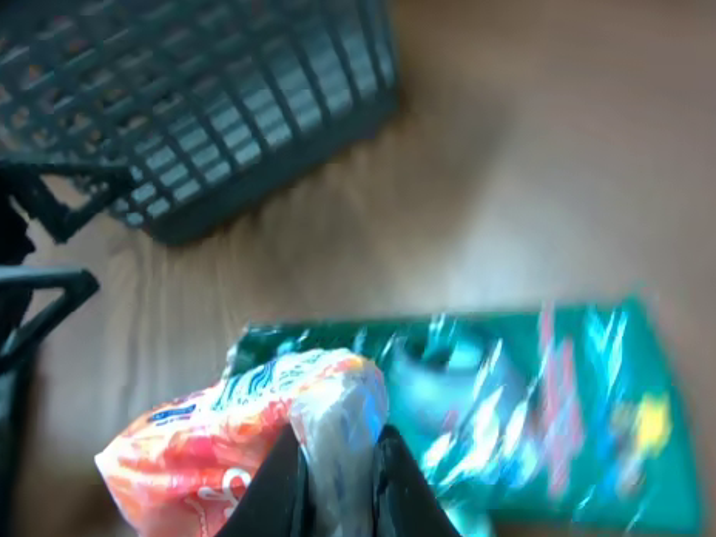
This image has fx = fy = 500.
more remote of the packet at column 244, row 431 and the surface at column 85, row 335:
surface at column 85, row 335
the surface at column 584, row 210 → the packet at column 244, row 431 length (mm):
361
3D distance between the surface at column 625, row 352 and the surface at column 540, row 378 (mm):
49
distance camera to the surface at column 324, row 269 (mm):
440
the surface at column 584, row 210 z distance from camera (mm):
388
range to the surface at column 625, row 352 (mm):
283
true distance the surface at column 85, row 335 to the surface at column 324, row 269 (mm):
258
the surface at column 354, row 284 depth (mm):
417
